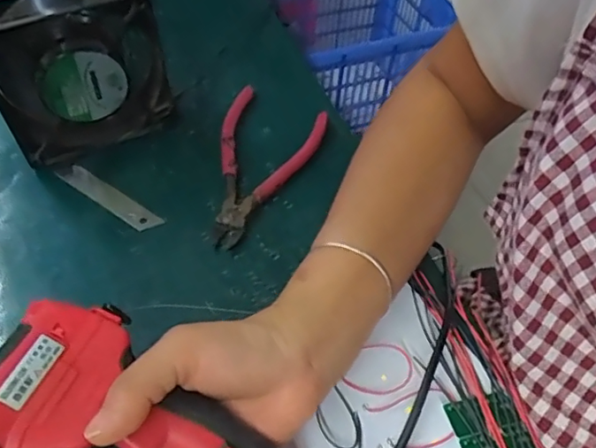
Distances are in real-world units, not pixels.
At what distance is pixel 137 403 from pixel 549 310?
192 mm

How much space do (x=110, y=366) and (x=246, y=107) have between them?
0.272m

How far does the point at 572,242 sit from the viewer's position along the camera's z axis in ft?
0.760

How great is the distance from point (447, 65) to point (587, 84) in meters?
0.152

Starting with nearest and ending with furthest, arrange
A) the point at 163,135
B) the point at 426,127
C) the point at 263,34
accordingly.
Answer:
the point at 426,127, the point at 163,135, the point at 263,34

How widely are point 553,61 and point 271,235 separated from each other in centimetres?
21.4

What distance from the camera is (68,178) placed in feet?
1.417

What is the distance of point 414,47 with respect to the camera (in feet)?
3.699

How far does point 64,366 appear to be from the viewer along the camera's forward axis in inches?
9.91

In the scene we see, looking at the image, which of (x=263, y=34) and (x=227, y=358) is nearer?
(x=227, y=358)

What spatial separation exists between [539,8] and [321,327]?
0.205 meters

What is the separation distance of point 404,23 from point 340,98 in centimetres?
56.9

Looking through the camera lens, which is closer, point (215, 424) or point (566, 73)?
point (566, 73)

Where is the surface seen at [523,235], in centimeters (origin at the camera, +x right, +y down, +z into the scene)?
(10.3, 0.5, 25.0)

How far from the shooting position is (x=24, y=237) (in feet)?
1.276

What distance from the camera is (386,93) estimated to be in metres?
1.149

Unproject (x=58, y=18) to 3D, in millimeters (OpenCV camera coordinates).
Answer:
(-158, -136, 361)

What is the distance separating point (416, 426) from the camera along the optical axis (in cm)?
31.4

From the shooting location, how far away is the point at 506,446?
0.305 metres

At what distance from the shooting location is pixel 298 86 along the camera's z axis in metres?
0.635

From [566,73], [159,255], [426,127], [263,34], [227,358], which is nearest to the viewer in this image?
[566,73]

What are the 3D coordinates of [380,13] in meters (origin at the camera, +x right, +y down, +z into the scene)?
(0.229, -0.582, 1.516)

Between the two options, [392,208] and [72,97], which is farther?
[72,97]
